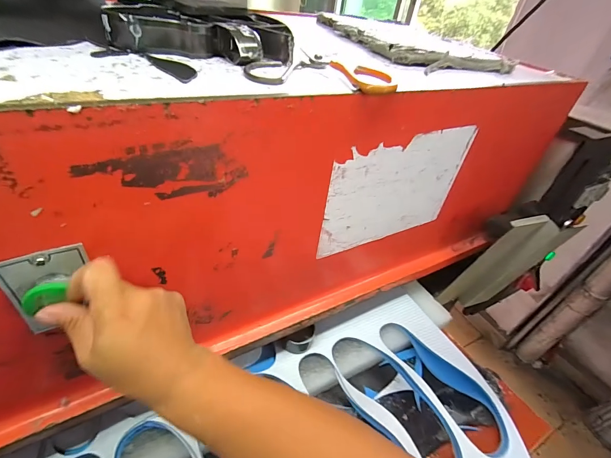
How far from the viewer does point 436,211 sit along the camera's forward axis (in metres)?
0.53

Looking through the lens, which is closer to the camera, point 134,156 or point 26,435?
point 134,156

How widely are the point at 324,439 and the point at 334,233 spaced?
23.7 cm

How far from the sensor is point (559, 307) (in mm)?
1562

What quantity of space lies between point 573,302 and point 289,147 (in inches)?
70.89

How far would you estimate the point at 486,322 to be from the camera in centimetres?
185.9

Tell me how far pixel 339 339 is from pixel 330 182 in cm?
31.6

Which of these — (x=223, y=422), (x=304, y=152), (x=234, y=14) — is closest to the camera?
(x=223, y=422)

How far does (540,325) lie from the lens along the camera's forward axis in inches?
65.26

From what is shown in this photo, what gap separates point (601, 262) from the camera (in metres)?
1.37

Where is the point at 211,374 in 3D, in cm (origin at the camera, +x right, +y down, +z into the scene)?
(-7.8, 12.1, 26.3)

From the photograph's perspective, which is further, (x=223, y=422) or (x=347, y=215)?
(x=347, y=215)

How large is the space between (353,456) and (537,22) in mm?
1708

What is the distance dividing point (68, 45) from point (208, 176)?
21.1 centimetres

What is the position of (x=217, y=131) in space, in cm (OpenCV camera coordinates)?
(-7.2, -8.0, 26.2)

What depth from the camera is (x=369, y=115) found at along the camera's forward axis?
33.2 cm

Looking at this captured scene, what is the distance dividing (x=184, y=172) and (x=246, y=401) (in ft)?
0.65

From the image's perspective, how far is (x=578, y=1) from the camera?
1.12 meters

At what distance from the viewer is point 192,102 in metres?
0.24

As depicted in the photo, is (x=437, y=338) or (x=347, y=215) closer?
(x=347, y=215)

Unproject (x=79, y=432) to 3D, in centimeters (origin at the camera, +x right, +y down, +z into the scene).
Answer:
(-28.9, 25.9, 40.7)

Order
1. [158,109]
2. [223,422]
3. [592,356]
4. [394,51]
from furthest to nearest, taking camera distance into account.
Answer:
1. [592,356]
2. [394,51]
3. [223,422]
4. [158,109]

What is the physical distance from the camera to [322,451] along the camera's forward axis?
0.855 feet
